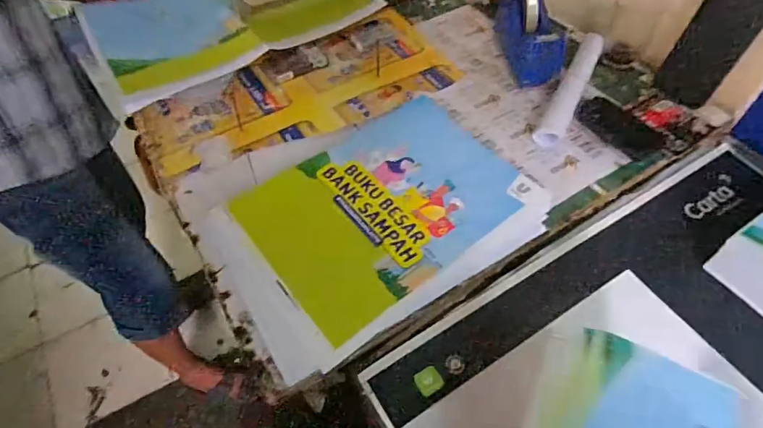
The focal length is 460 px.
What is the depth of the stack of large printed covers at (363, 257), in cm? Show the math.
Opposite edges: (273, 360), (542, 186)
True span across the view ≈ 38.1 cm
Span in the image = √((542 - 273)² + (360 - 186)²) = 320 px
Distance from the camera = focal length · true span / span in the image = 460 · 38.1 / 320 = 54.8 cm
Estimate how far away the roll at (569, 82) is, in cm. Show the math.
Opposite edges: (599, 35), (542, 146)
True span across the view ≈ 17.7 cm
Span in the image = √((599 - 542)² + (146 - 35)²) = 125 px
Distance from the camera = focal length · true span / span in the image = 460 · 17.7 / 125 = 65.1 cm
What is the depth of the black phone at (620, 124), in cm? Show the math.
Opposite edges: (581, 101), (657, 151)
True span across the view ≈ 12.4 cm
Span in the image = √((657 - 581)² + (151 - 101)²) = 91 px
Distance from the camera = focal length · true span / span in the image = 460 · 12.4 / 91 = 62.7 cm
